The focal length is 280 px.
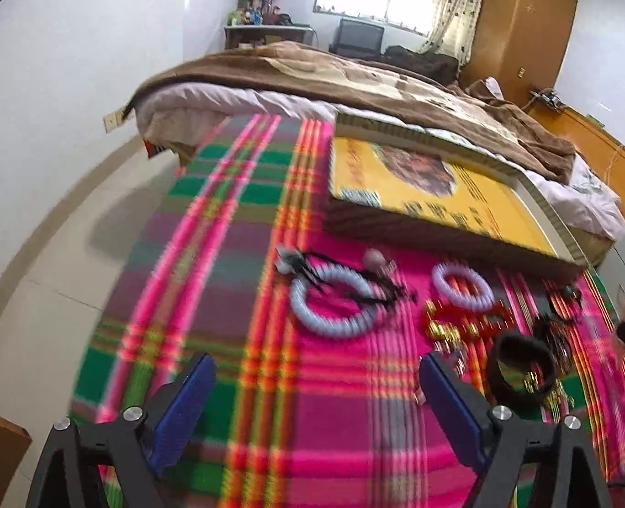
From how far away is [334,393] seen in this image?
0.136 meters

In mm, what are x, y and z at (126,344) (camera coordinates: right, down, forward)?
(-111, 51, 134)

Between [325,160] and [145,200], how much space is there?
3.332 ft

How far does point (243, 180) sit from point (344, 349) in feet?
0.619

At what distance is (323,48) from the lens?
219.4 centimetres

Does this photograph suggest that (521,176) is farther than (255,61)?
No

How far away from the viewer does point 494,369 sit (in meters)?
0.143

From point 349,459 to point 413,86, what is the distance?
150.3cm

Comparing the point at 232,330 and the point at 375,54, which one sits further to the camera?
the point at 375,54

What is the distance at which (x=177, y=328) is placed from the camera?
0.149m

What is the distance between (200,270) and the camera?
0.182 m

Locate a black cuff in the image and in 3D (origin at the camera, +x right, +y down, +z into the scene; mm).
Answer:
(520, 367), at (157, 82, 155)

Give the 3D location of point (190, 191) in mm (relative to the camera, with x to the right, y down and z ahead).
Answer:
(-114, -60, 243)

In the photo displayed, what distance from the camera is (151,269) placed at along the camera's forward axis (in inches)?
6.90

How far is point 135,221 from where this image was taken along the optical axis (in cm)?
93.1

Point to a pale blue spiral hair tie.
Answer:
[335,303]

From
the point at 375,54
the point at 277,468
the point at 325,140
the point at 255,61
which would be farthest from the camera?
the point at 375,54

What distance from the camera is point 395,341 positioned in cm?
16.3

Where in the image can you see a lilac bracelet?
[461,286]

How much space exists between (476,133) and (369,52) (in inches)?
77.31
